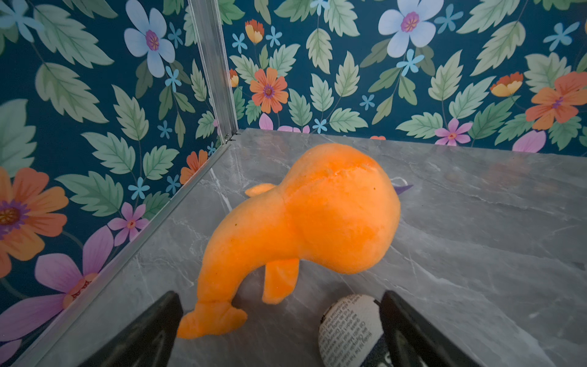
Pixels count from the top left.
The fingertips would come level with the orange plush toy near <304, 219> after a forward move of 8.0 cm.
To center on the orange plush toy near <304, 219>, the arm must translate right.
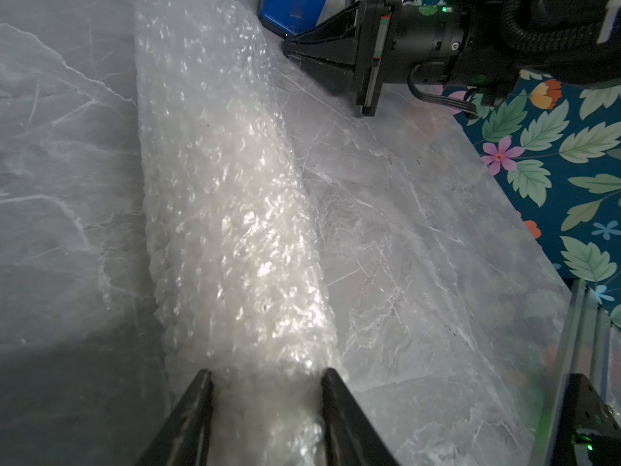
The fingertips would come level with the rolled bubble wrap near <233, 202> after a forward move of 3.3 cm.
To center on the rolled bubble wrap near <233, 202>, the arm must translate left.
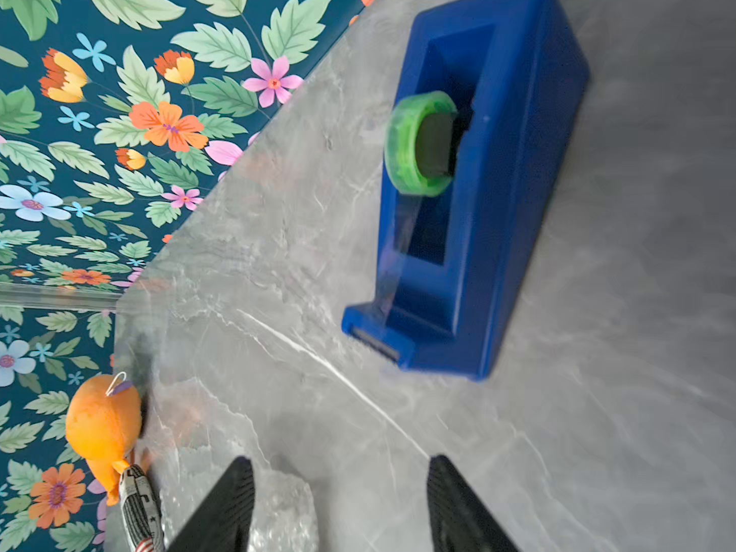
The fingertips would come level with the blue tape dispenser near <486, 195> after a forward move of 7.0 cm.
To center on the blue tape dispenser near <486, 195>, the arm must translate right.
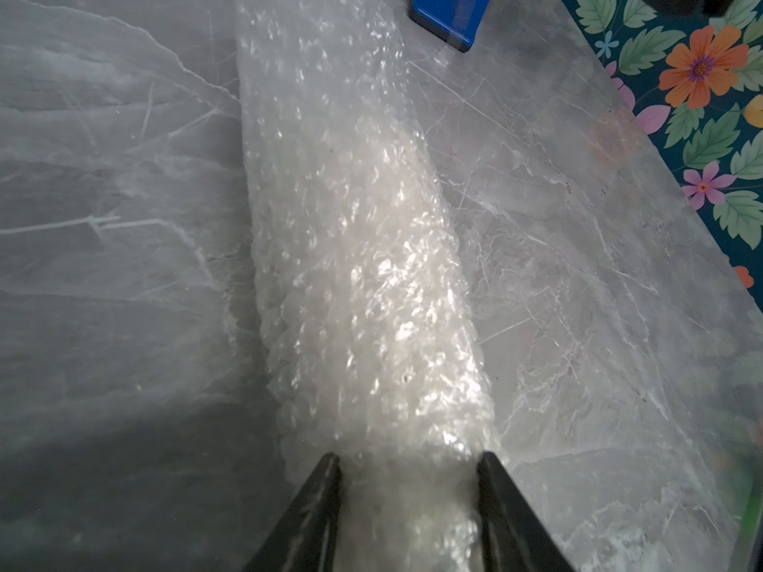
The fingertips would come level with the bubble wrap near <362, 247> after a forward move of 3.5 cm.
To center on the bubble wrap near <362, 247>, the arm must translate left.
